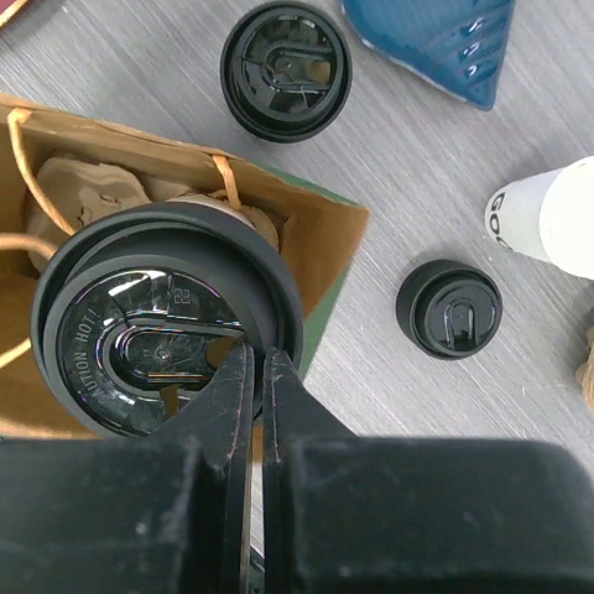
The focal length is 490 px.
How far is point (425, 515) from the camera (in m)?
0.030
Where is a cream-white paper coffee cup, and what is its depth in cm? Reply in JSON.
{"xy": [585, 217], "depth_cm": 33.7}
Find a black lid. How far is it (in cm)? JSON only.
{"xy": [448, 306], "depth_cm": 42.5}
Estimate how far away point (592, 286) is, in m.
0.478
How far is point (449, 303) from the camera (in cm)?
42.5
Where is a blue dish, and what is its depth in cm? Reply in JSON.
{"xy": [452, 42], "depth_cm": 41.0}
